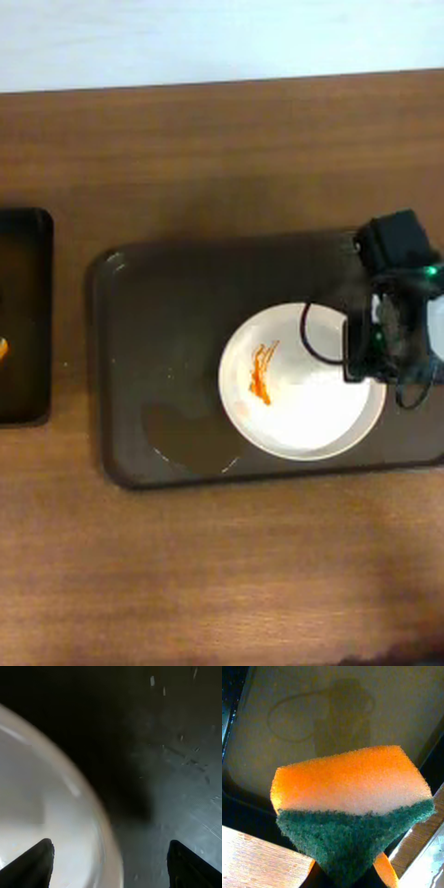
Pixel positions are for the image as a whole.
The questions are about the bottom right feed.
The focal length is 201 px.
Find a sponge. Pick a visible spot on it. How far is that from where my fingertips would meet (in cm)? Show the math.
Where the fingertips would meet: pixel (343, 848), depth ≈ 9.5 cm
Sponge: pixel (351, 808), depth ≈ 6.0 cm
Forward = object depth - fingertip depth = 6.0 - 9.5 = -3.5 cm
Right of the fingertips ≈ 0.3 cm
Down from the fingertips ≈ -2.4 cm
Total distance = sqrt(forward^2 + right^2 + down^2) = sqrt((-3.5)^2 + 0.3^2 + (-2.4)^2) = 4.3 cm
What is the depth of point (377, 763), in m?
0.07
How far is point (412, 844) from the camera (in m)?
0.24
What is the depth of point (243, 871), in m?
0.25
